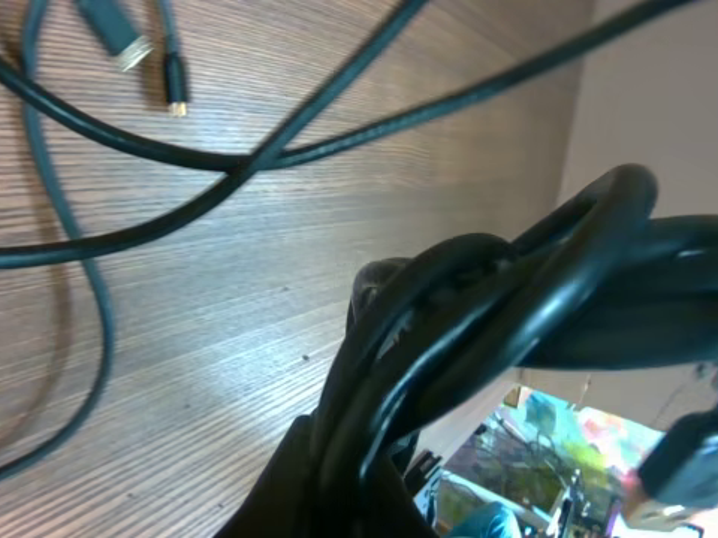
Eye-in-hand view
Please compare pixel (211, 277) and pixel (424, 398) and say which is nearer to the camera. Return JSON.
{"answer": "pixel (424, 398)"}

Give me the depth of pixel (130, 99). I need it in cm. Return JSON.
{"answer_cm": 21.1}

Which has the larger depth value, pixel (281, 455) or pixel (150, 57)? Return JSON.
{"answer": "pixel (150, 57)"}

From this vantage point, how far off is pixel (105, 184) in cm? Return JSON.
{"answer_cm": 21.0}

